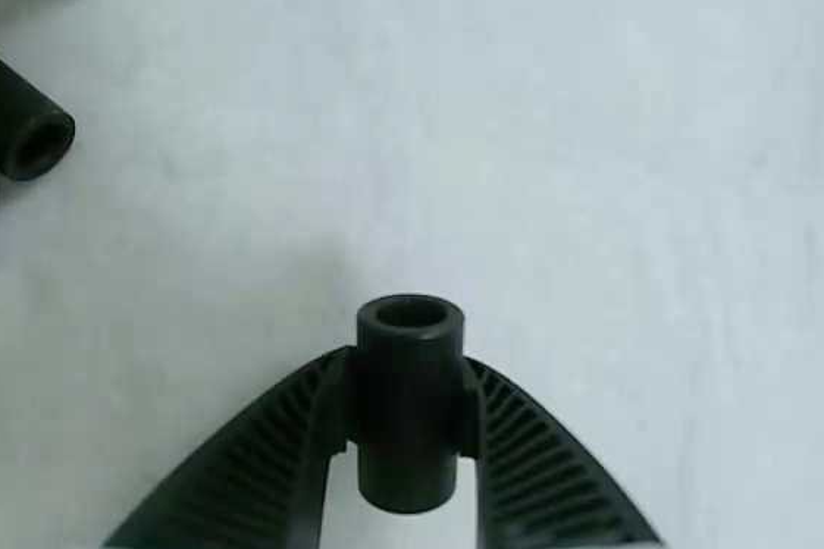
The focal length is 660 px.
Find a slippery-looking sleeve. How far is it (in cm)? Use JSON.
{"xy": [410, 336], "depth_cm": 11.2}
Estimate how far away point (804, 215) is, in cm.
16.2
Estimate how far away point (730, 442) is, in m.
0.153
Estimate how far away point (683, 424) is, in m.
0.152
